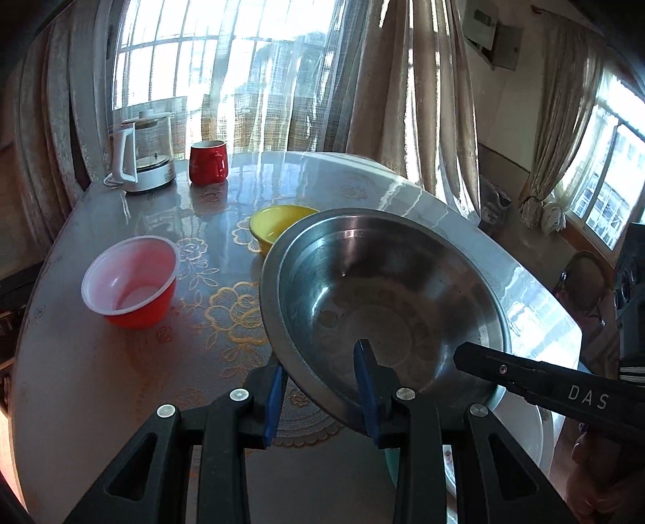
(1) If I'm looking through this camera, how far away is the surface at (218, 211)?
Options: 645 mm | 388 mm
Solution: 388 mm
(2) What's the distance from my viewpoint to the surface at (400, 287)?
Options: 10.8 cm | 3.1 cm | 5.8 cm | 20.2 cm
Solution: 20.2 cm
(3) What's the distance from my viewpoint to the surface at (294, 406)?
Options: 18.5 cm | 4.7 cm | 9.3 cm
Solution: 18.5 cm
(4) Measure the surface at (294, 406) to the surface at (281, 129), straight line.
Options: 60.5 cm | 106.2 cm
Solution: 106.2 cm
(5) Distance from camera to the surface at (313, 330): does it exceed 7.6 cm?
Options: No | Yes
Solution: Yes
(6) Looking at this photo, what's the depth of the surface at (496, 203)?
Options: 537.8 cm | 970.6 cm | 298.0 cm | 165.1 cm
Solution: 165.1 cm
